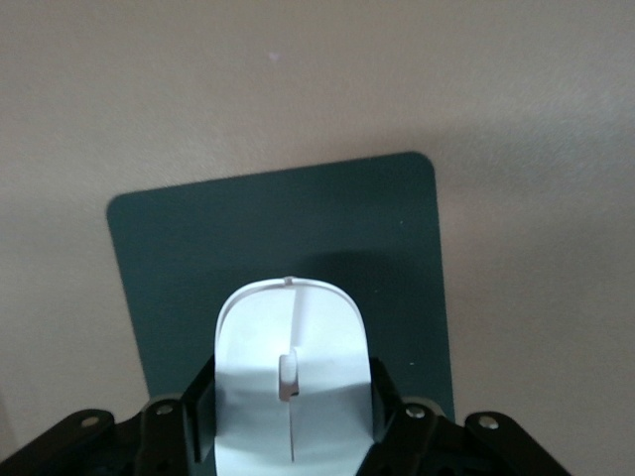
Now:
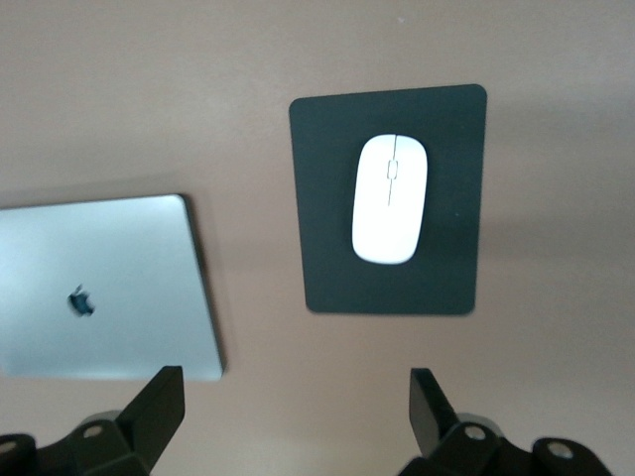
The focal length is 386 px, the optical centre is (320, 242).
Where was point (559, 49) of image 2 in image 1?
[540, 88]
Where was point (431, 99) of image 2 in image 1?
[343, 181]
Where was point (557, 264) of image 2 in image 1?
[589, 429]
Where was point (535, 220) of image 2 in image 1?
[543, 363]
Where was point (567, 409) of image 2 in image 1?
out of view
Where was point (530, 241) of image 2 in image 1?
[540, 397]
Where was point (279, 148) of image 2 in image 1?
[97, 279]
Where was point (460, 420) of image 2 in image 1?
on the gripper
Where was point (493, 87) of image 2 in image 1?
[444, 155]
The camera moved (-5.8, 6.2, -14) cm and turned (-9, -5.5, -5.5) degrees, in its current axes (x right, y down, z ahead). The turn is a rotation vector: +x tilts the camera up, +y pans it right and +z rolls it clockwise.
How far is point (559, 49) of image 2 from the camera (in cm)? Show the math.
Same point in image 1: (540, 88)
Lens distortion: small
Corrected for the turn = (540, 88) rotated by (9, 5.5, 5.5) degrees = (632, 27)
Disparity in x = 632 - 559 = 73 px
Pixels from centre = 632 - 320 = 312 px
Depth = (focal length * move right - pixels from centre * move ahead) / disparity = (386 * (-5.8) - 312 * (-14)) / 73 = (-2238.8 - (-4368)) / 73 = 2129.2 / 73 = 29.2 cm
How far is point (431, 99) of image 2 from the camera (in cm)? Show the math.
Same point in image 1: (343, 181)
Lens distortion: small
Corrected for the turn = (343, 181) rotated by (9, 5.5, 5.5) degrees = (391, 120)
Disparity in x = 391 - 431 = -40 px
Pixels from centre = 391 - 320 = 71 px
Depth = (focal length * move right - pixels from centre * move ahead) / disparity = (386 * (-5.8) - 71 * (-14)) / (-40) = (-2238.8 - (-994)) / (-40) = -1244.8 / (-40) = 31.1 cm
